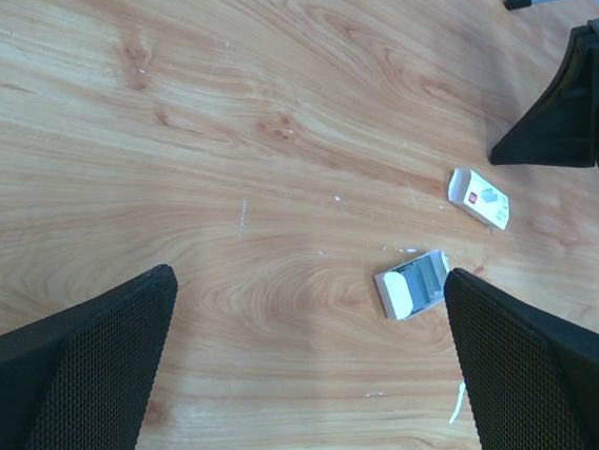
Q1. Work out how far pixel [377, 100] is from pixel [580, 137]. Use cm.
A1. Approx. 17.4 cm.

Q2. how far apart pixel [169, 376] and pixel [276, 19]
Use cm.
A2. Approx. 22.9 cm.

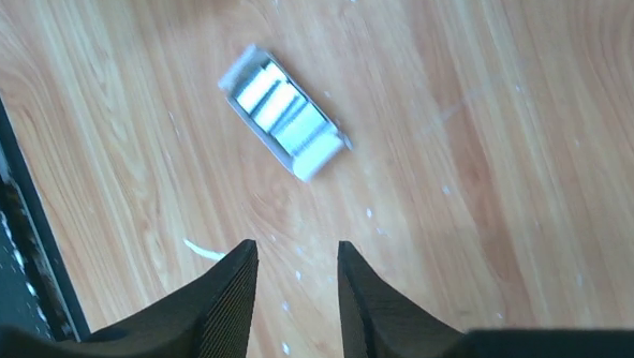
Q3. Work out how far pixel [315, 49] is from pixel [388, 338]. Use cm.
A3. Approx. 18.8 cm.

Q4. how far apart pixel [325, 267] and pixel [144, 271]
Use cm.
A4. Approx. 11.9 cm.

